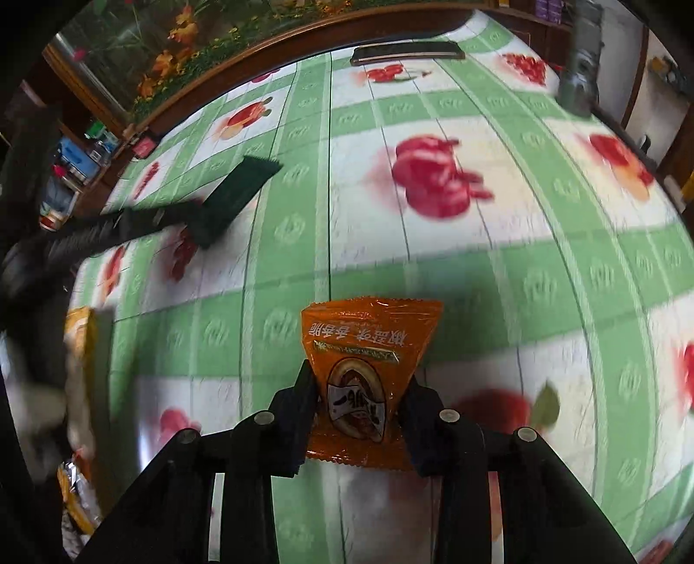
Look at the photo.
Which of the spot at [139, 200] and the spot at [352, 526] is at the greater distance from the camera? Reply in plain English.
Measured from the camera, the farther of the spot at [139, 200] and the spot at [352, 526] is the spot at [139, 200].

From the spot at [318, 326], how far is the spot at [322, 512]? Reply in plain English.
Measured point to point, the spot at [318, 326] and the spot at [322, 512] are 0.102 m apart.

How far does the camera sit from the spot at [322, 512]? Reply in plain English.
From where the picture was taken, the spot at [322, 512] is about 0.107 m away.

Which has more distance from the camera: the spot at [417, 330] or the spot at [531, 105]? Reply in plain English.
When the spot at [531, 105] and the spot at [417, 330] are compared by camera distance, the farther is the spot at [531, 105].

